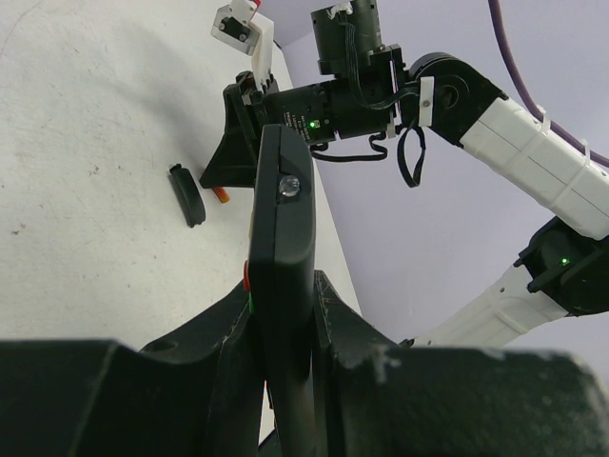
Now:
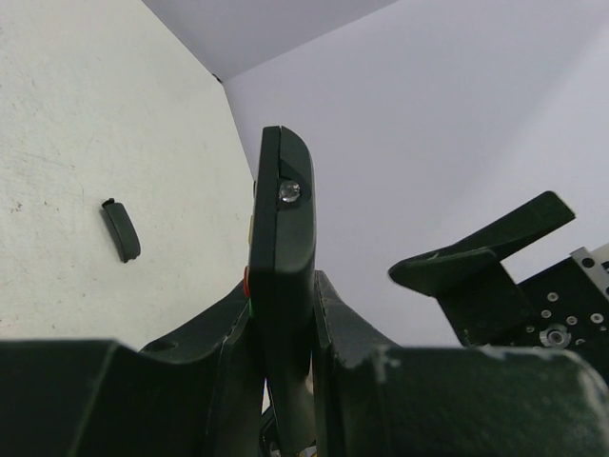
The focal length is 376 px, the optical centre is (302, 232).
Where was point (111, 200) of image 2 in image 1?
[178, 165]
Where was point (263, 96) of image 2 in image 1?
hidden
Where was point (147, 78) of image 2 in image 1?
[209, 43]
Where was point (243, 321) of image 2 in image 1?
on the gripper
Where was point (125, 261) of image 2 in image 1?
[191, 226]
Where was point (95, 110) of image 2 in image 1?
[162, 76]
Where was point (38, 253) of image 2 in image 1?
[114, 215]
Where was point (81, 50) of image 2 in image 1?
[148, 15]
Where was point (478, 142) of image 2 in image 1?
[562, 106]
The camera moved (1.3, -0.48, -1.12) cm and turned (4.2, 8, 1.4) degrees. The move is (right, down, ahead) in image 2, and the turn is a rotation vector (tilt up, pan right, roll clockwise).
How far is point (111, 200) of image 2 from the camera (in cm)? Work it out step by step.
In image 1: (178, 165)
Lens distortion: small
With the camera's turn undone = (178, 165) rotated by (-4.2, -8, -1.4) degrees = (117, 194)
Parallax in x = 117 − 111 = 6 px, too small to triangulate
Depth ≈ 36.4 cm
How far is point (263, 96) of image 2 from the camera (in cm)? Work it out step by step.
In image 1: hidden, so can't triangulate
Depth ≈ 96.3 cm
